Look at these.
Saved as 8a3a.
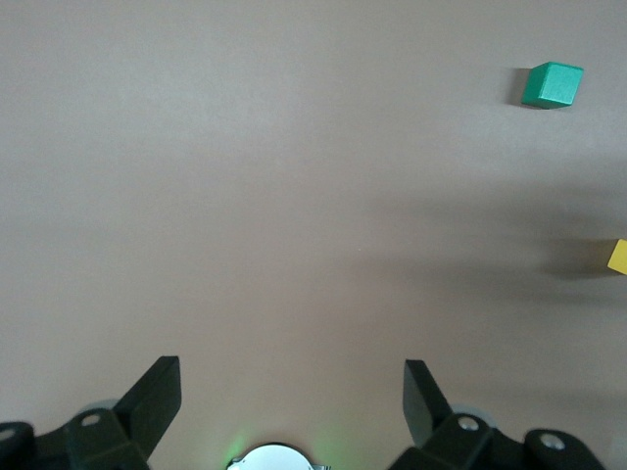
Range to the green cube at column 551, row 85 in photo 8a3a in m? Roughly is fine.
0.52 meters.
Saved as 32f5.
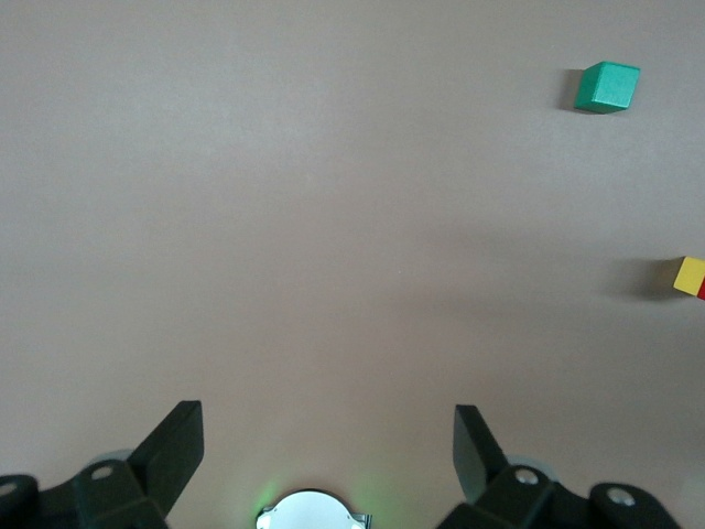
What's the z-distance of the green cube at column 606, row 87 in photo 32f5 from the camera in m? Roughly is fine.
0.53 meters.
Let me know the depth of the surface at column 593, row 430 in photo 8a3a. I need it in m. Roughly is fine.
0.70 meters.
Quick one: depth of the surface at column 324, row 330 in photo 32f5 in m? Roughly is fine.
0.67 meters.
